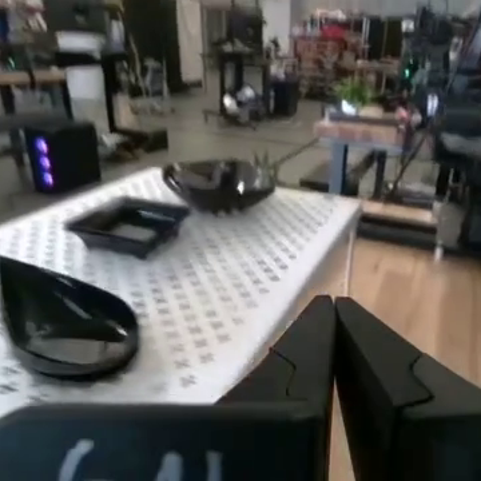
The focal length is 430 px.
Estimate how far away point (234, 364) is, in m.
0.199
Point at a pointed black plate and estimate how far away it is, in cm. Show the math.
Pixel: (72, 328)
Opposite edges: (1, 309), (136, 350)
Size in the image = √((136 − 1)² + (350 − 309)²) = 141 px
True size ≈ 6.3 cm
Depth = focal length × true size / size in the image = 430 × 6.3 / 141 = 19.2 cm
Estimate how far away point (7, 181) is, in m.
3.329
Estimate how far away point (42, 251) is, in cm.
28.6
